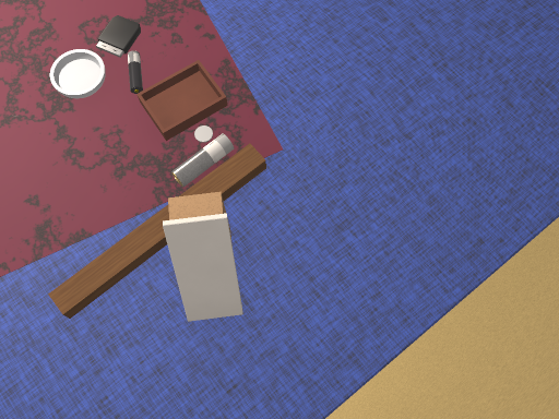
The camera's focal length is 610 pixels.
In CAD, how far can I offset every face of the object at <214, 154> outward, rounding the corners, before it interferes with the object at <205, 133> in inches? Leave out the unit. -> 0.4
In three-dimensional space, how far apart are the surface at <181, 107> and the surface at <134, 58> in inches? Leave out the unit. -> 3.2
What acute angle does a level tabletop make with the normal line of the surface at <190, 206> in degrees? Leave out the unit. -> 90
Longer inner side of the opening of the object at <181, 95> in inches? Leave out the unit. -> 2.9
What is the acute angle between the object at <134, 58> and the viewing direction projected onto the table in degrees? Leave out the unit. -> 7
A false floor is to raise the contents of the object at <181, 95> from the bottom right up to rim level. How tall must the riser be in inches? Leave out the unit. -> 0.6
